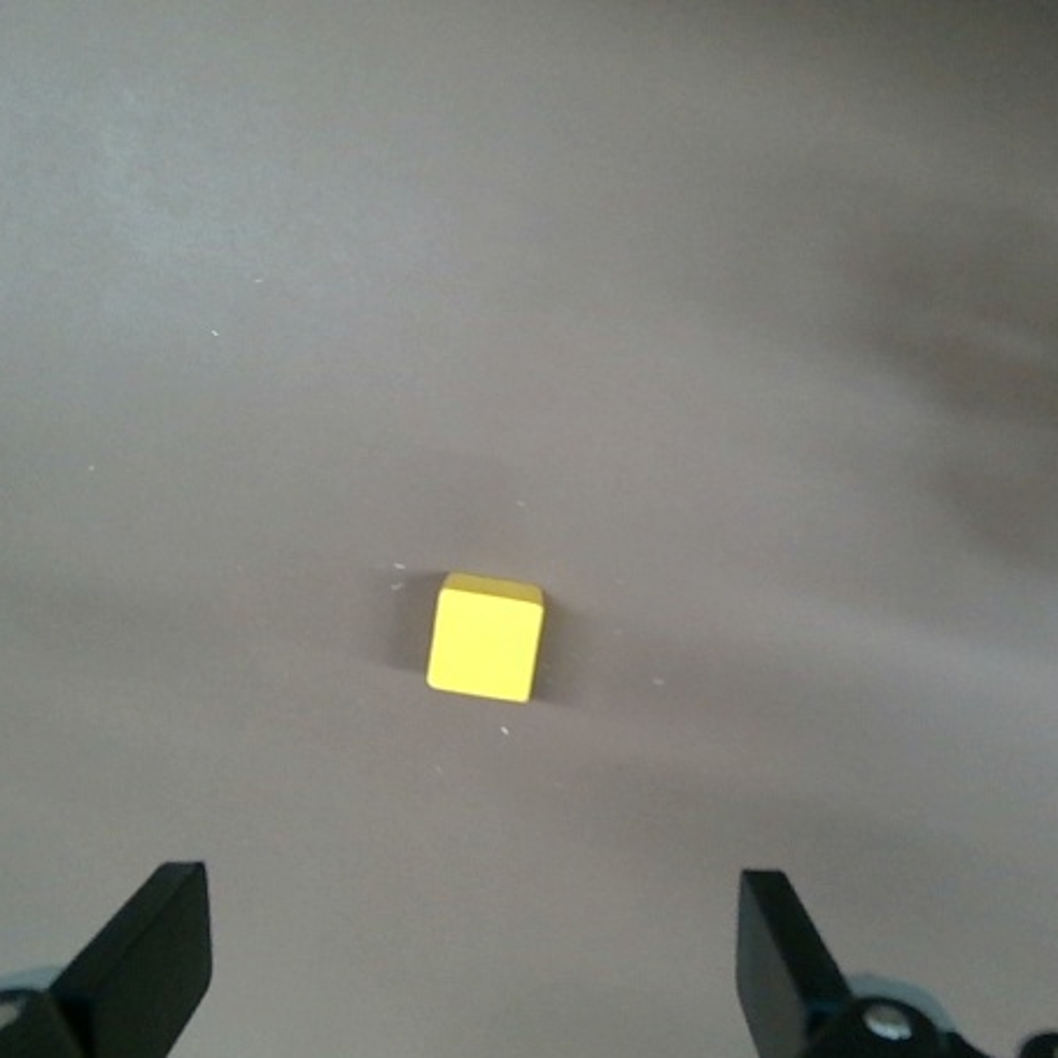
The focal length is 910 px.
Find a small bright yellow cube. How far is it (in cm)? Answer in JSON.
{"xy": [485, 628], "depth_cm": 43.0}
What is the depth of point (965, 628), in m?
0.484
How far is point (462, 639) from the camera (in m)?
0.431
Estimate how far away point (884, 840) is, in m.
0.503
